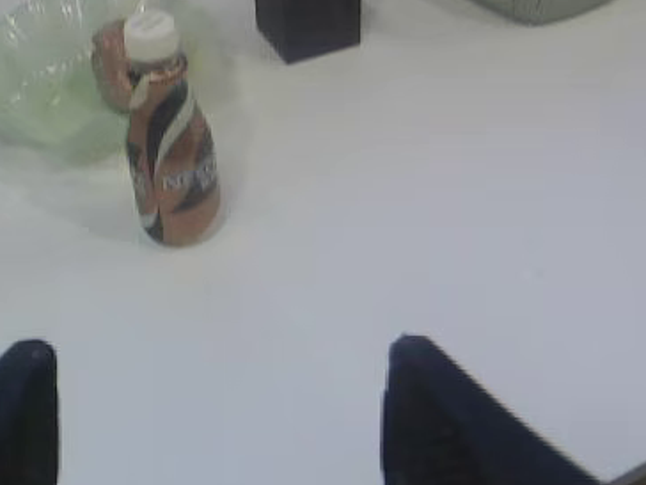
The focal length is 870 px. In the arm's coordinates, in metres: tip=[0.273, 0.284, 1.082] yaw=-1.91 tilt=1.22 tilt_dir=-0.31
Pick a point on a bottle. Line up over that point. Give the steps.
Bottle: at (173, 164)
Going straight down, the gripper lands: below the picture
Gap right in the picture ≈ -0.041 m
Gap up in the picture ≈ 0.342 m
Picture right, in the arm's axes = (cos(yaw), sin(yaw)) = (cos(-1.91), sin(-1.91)) = (-0.333, -0.943)
Picture up, in the arm's axes = (-sin(yaw), cos(yaw)) = (0.943, -0.333)
Move = gap right × picture right + gap up × picture up = -0.041 × (-0.333, -0.943) + 0.342 × (0.943, -0.333) = (0.336, -0.075) m
Goal = tip + move = (0.273, 0.284) + (0.336, -0.075) = (0.609, 0.209) m
Distance to move = √(0.336² + (-0.075)²) = 0.344 m
Already lined up (within 0.02 m)? 0.344 ≥ 0.02, so no
